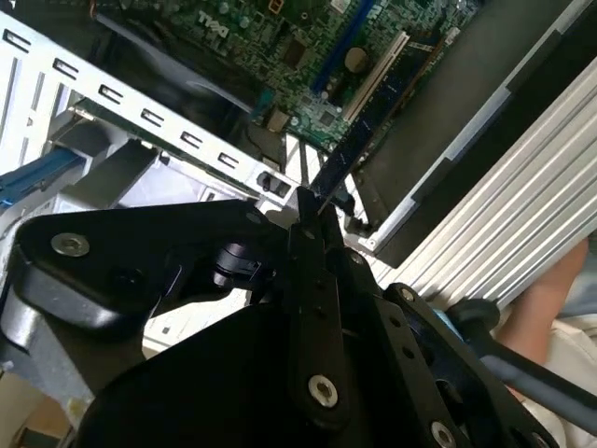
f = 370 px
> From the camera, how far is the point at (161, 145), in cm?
about 29.3 cm
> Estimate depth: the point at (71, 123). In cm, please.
about 27.4 cm
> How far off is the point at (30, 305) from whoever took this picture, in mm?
about 67 mm
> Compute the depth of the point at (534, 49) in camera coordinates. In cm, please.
about 18.5 cm
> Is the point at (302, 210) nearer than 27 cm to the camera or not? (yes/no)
yes
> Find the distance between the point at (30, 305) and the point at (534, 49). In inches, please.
about 9.1 in
